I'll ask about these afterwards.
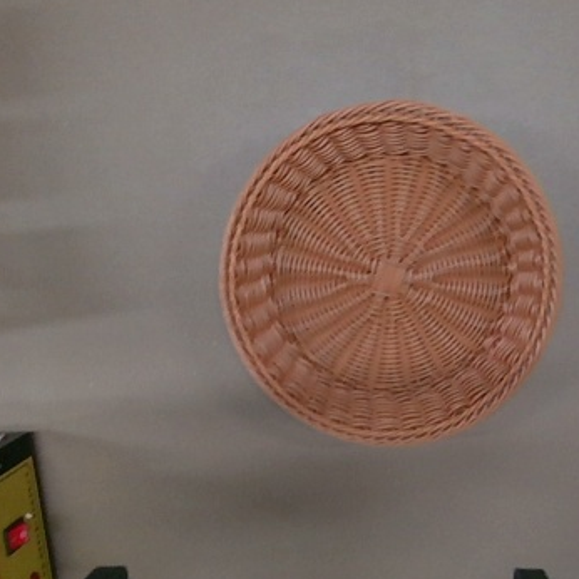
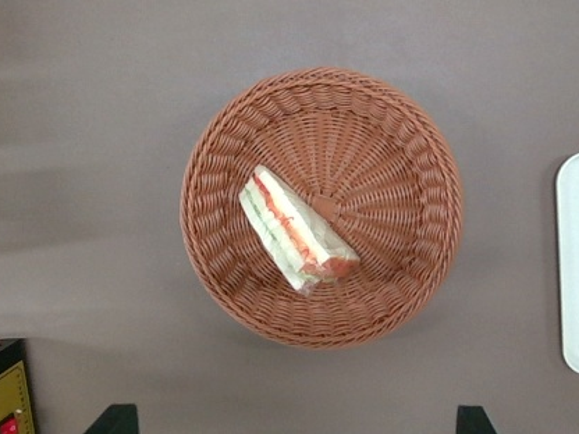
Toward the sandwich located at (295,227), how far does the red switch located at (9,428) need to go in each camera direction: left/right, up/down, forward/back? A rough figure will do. 0.33 meters to the right, 0.22 meters up and 0.08 meters back
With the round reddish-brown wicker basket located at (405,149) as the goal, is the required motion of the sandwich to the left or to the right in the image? Right
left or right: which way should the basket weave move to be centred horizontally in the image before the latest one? Left
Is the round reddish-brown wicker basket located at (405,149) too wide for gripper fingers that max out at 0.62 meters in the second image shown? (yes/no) No
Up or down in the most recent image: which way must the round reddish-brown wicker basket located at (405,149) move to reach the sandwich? Down
